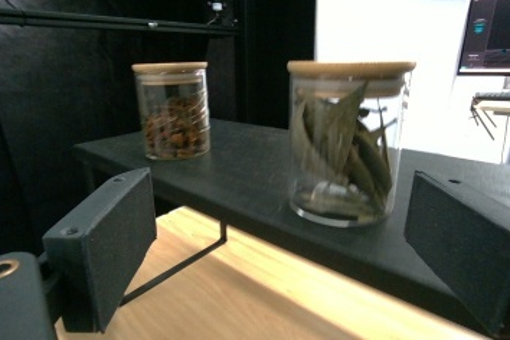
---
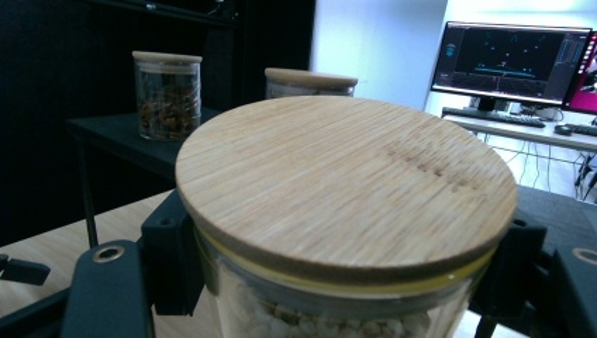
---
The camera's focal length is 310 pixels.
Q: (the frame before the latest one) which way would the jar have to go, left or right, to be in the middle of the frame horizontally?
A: Left
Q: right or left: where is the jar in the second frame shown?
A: Left
